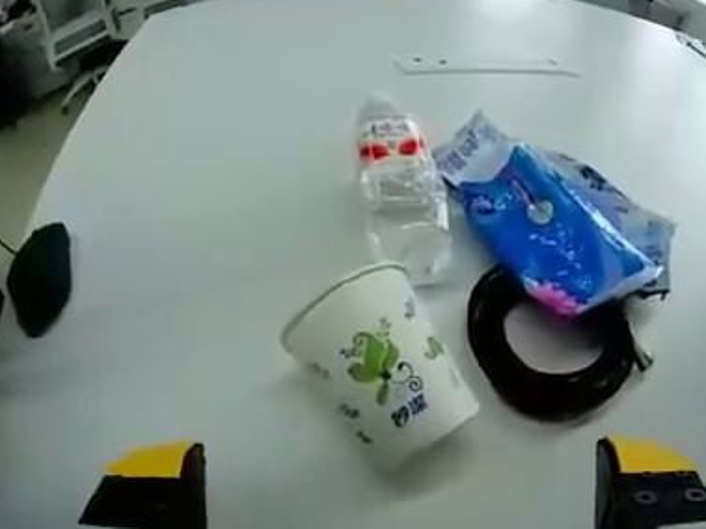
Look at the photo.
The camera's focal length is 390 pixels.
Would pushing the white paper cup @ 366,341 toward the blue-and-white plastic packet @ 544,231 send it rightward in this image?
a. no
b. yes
b
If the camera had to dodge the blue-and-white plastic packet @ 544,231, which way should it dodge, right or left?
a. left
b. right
a
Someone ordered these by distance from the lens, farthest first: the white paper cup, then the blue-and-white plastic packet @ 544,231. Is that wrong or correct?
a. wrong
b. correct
a
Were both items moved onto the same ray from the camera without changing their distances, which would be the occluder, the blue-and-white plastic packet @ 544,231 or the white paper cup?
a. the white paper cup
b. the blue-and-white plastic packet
a
